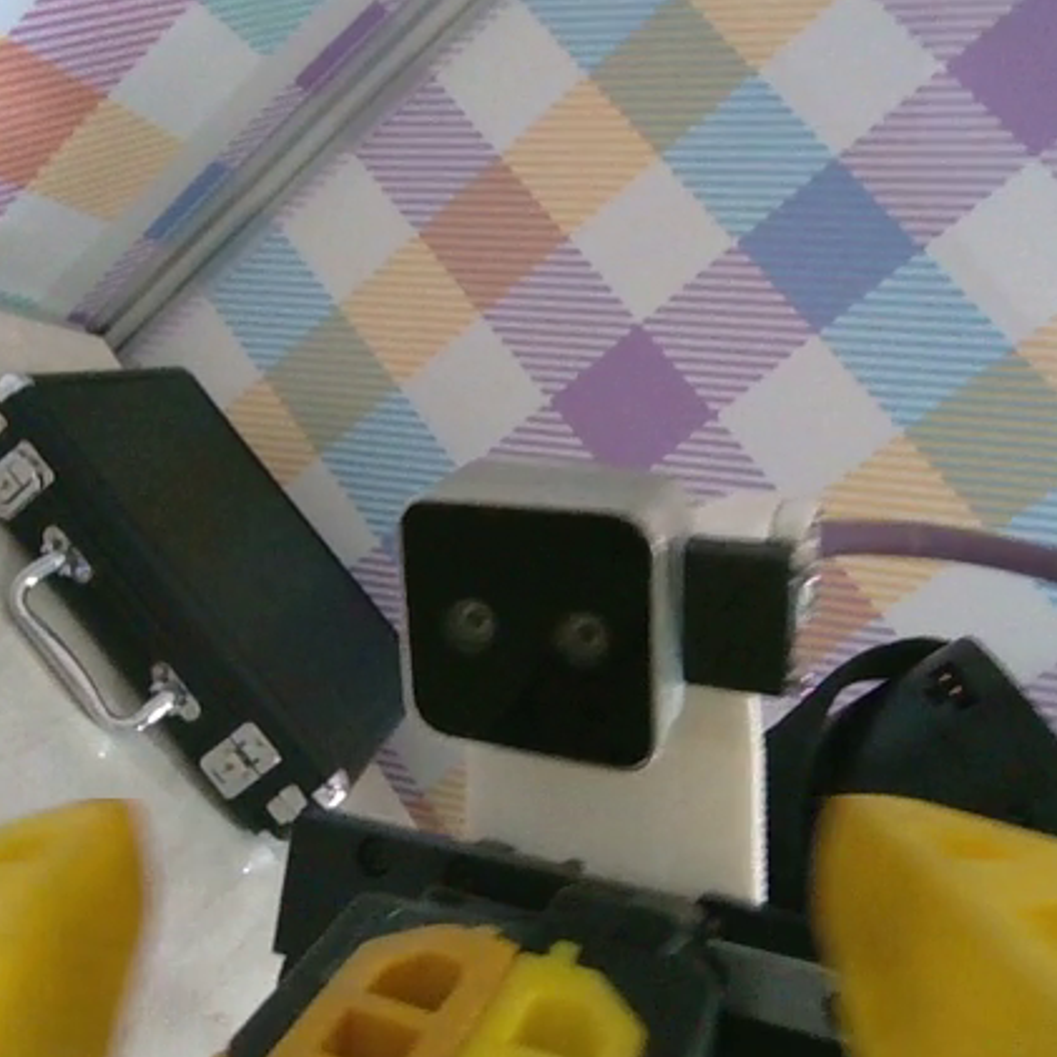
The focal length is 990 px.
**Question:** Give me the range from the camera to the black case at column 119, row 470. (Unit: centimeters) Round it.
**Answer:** 56 cm

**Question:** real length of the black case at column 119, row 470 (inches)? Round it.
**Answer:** 11 in

